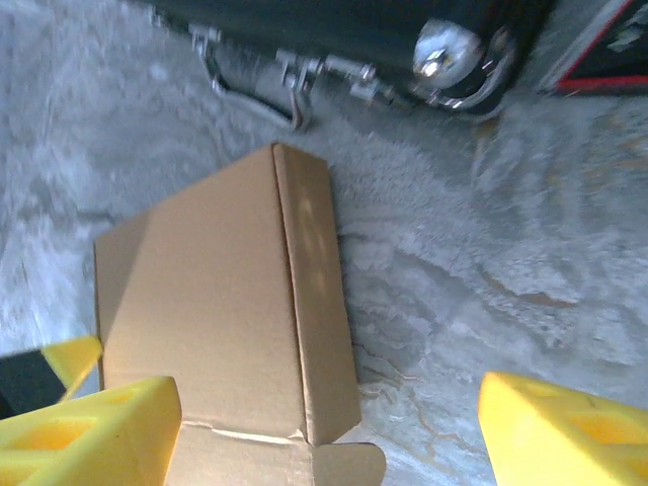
Q1. At what distance from the camera does pixel column 619, row 206 appear? Answer in metres. Tell me briefly.
A1. The depth is 0.145 m.

Q2. If you measured straight from pixel column 619, row 206 to pixel column 600, row 296 with a ruler, what would you get? Answer in metres. Tell me briefly.
A2. Looks like 0.034 m.

Q3. Please compute the straight-line distance between pixel column 143, row 41 and pixel column 587, row 261. Answer in metres. Tell me briefly.
A3. approx 0.400 m

Q4. Pick the nearer of pixel column 86, row 49 and pixel column 615, row 118. Tell me briefly.
A4. It's pixel column 615, row 118.

Q5. From the camera, how far is pixel column 65, row 225? Answer in metres. Tell me briefly.
A5. The depth is 0.457 m.

Q6. what is distance between pixel column 65, row 225 and pixel column 86, row 49
Answer in metres. Tell me briefly.
A6. My estimate is 0.203 m.

Q7. Who's closer to the camera, pixel column 143, row 41 or pixel column 587, row 261? Tell me briefly.
A7. That would be pixel column 587, row 261.

